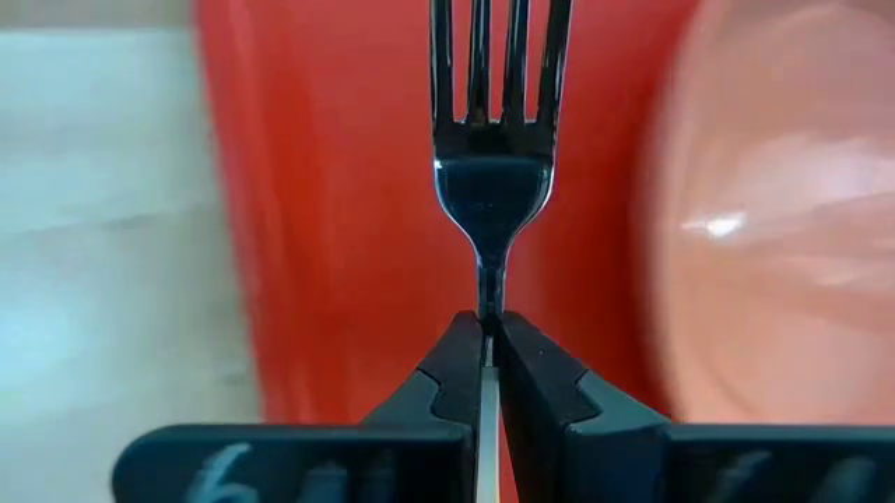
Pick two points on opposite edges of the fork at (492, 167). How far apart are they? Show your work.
Actual size ≈ 2.5 cm
Endpoints: (435, 167), (553, 167)
Size in the image = 553 - 435 = 118 px
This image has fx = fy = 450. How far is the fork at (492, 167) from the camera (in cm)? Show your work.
Depth = focal length · actual size / size in the image = 450 · 2.5 / 118 = 9.5 cm
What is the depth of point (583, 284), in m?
0.155
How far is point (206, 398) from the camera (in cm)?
12.0
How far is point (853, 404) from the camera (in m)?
0.197
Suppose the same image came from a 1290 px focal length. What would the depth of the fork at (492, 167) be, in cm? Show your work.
Depth = focal length · actual size / size in the image = 1290 · 2.5 / 118 = 27.3 cm
